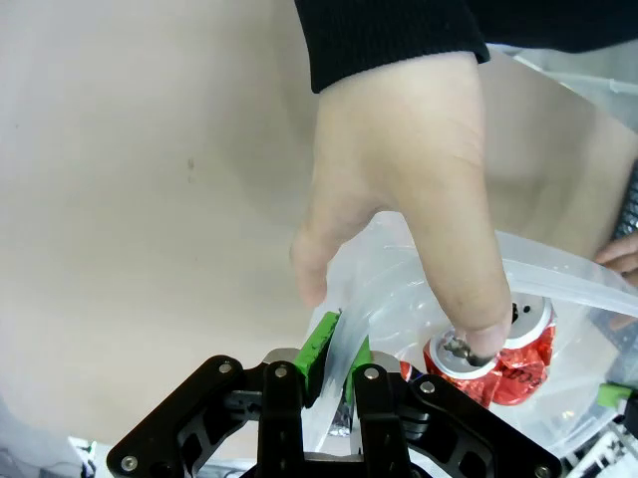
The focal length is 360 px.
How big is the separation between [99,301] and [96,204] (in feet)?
0.32

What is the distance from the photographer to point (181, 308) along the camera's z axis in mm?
328

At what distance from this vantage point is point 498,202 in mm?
324

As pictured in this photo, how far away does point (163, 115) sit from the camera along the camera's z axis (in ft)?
0.85

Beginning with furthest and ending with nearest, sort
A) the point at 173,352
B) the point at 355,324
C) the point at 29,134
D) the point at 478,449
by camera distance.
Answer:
the point at 173,352, the point at 29,134, the point at 355,324, the point at 478,449

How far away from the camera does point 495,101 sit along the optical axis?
27.9 centimetres

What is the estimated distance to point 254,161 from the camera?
0.30 meters

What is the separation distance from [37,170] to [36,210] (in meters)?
0.04

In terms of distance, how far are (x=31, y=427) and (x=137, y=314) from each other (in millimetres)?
266

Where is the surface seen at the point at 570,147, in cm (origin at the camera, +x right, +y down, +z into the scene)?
(28.8, -11.0, 31.8)

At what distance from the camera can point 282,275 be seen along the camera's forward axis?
351mm

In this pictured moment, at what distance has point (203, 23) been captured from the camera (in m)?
0.24

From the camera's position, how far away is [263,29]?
0.861ft

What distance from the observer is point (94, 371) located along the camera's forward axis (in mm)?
332

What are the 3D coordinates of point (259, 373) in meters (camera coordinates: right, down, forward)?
(-0.017, 0.042, 0.113)

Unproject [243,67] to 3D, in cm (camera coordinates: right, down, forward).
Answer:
(-5.5, -14.7, 26.7)

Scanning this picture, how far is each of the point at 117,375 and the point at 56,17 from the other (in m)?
0.36

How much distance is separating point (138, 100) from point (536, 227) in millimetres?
412

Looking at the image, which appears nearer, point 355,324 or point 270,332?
point 355,324

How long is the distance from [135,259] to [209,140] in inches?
4.86

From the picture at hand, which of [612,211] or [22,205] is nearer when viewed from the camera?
[22,205]

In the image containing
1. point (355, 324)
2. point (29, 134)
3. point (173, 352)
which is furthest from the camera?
point (173, 352)
